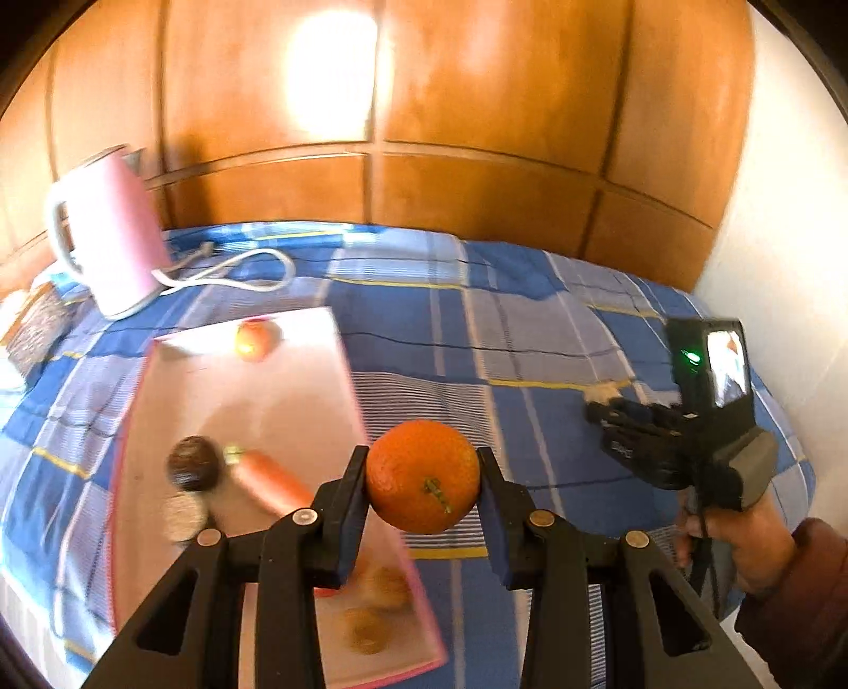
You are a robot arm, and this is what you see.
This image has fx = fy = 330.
Prompt: Of the statements the dark round fruit at (192, 460) is nearer or the small orange at (422, 469) is nearer, regarding closeness to the lens, which one holds? Format: JSON
Response: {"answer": "the small orange is nearer"}

Prompt: After the wrist spins the camera half a turn around its viewing axis, where would the small orange at (422, 469) be relative to the dark round fruit at (192, 460): left or right? Format: JSON
Response: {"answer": "left"}

Prompt: If the small orange at (422, 469) were mistakenly moved to exactly where the dark round fruit at (192, 460) is, would it shift to the left or right? Format: JSON
Response: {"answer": "left"}

